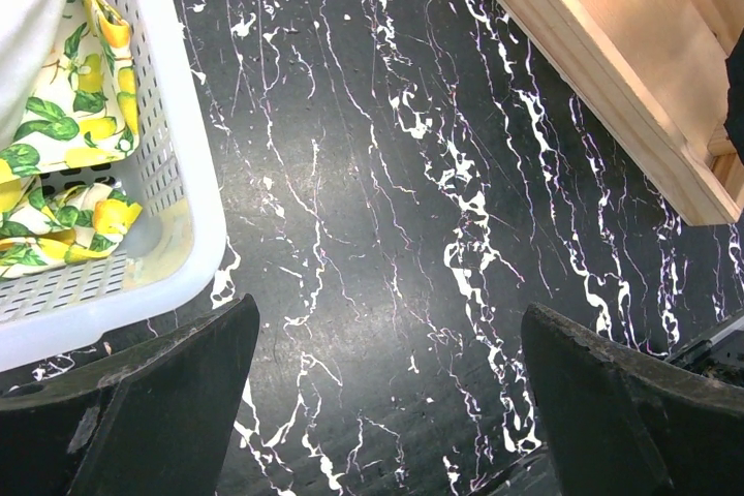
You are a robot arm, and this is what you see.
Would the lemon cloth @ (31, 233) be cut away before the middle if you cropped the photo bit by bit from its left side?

yes

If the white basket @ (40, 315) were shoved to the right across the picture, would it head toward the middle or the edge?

the middle

